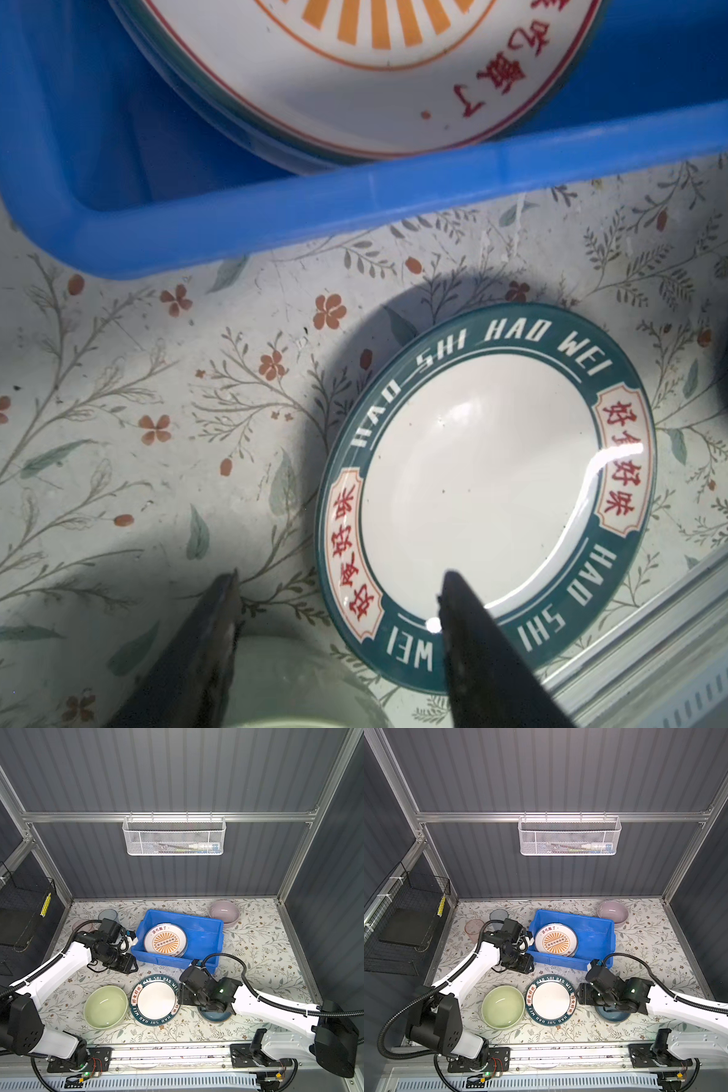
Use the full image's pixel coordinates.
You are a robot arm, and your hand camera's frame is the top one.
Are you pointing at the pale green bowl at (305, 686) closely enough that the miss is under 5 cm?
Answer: No
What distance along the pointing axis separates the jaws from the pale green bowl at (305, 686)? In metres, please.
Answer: 0.029
